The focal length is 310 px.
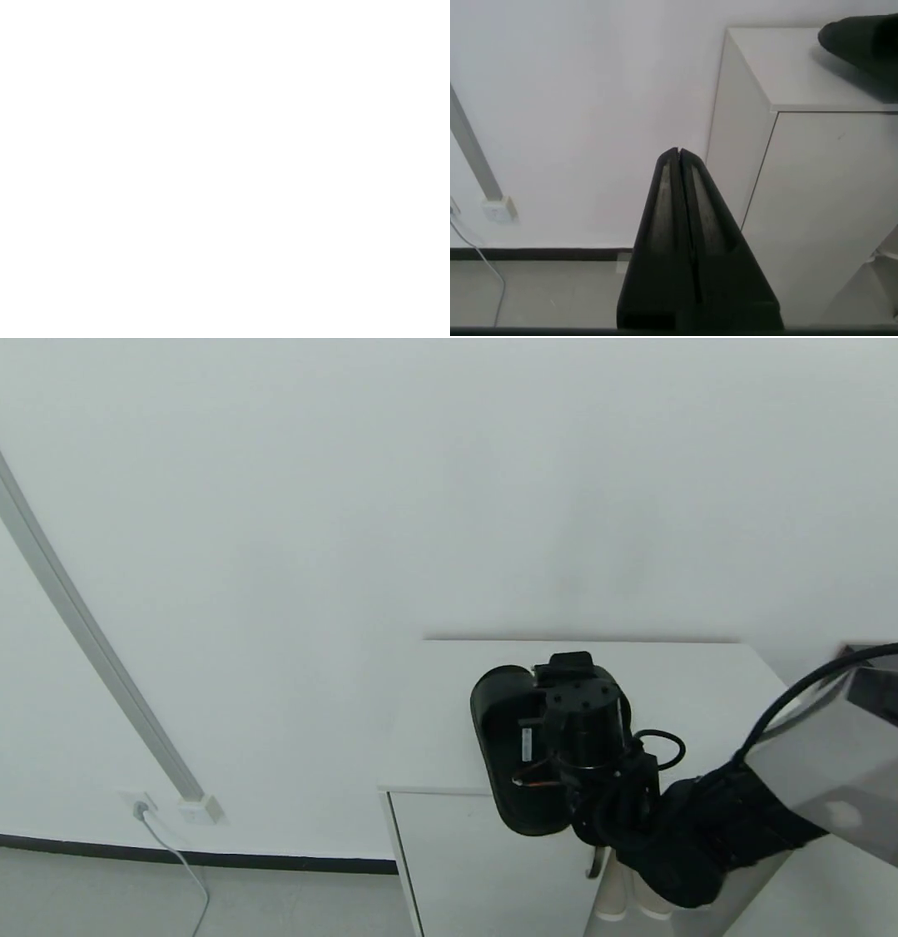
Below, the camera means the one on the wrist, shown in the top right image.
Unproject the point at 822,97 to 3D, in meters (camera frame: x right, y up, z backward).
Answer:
(0.179, 0.086, -0.383)

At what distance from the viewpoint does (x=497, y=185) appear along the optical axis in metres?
0.816

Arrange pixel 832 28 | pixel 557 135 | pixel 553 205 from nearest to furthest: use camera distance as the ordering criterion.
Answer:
1. pixel 832 28
2. pixel 557 135
3. pixel 553 205

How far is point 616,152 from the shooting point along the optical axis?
2.540 feet

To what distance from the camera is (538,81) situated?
64.0 centimetres

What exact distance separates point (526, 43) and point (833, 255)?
0.729 metres

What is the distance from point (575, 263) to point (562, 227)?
0.583 feet

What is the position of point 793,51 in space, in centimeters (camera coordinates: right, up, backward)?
(18.7, 18.5, -49.9)

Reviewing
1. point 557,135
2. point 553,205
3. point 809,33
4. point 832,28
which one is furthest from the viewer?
point 553,205

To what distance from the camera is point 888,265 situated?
89.0 cm

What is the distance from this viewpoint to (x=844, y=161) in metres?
0.434

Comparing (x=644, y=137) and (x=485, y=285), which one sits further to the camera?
(x=485, y=285)

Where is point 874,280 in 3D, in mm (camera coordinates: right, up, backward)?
(595, -337, -942)

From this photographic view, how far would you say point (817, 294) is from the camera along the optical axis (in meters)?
0.714

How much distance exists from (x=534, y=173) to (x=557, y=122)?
0.184 meters

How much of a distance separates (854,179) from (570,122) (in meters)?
0.579

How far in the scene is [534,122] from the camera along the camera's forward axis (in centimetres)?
70.1

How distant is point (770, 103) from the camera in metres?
0.371

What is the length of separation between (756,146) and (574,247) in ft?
2.668

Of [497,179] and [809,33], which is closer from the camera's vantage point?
[809,33]

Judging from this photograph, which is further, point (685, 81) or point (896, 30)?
point (685, 81)

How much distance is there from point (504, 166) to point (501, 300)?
48.3 centimetres

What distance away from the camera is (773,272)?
62.9 centimetres
